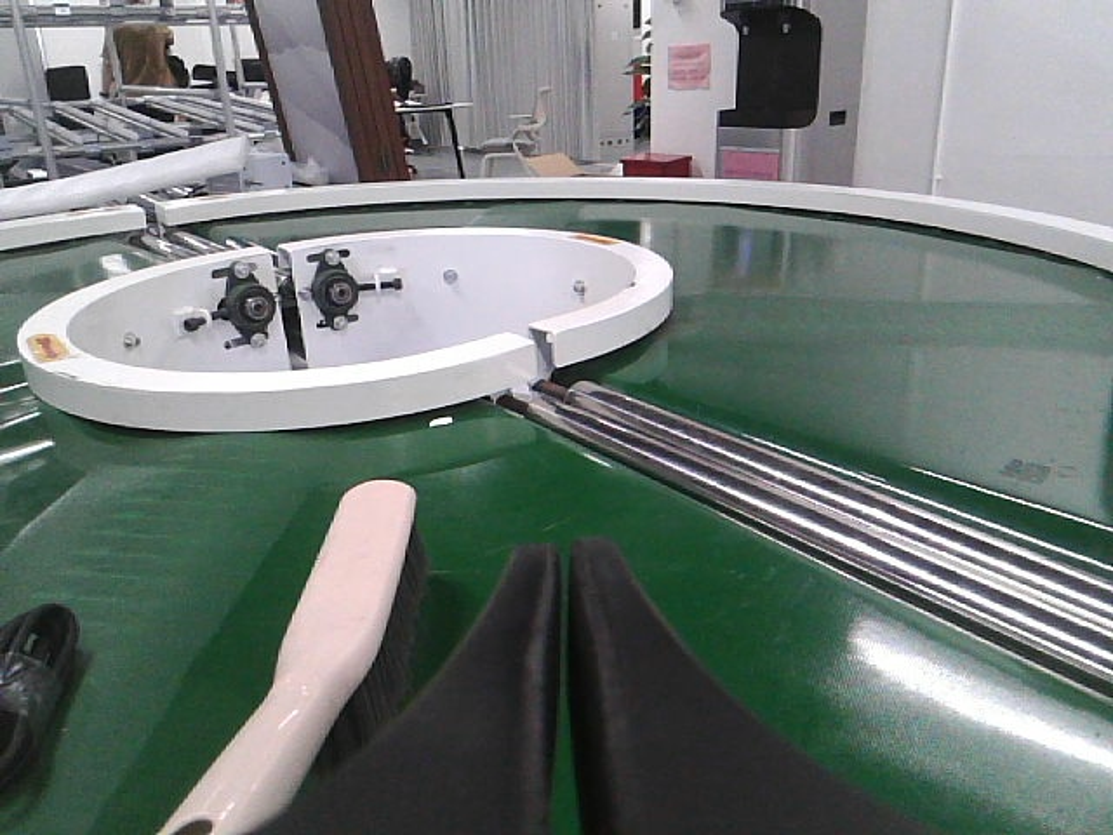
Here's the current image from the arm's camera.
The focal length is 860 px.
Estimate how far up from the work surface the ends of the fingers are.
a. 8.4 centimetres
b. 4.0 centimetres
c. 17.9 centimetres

c

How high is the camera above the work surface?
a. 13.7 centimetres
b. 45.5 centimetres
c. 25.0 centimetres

c

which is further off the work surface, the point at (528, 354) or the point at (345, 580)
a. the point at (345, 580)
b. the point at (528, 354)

a

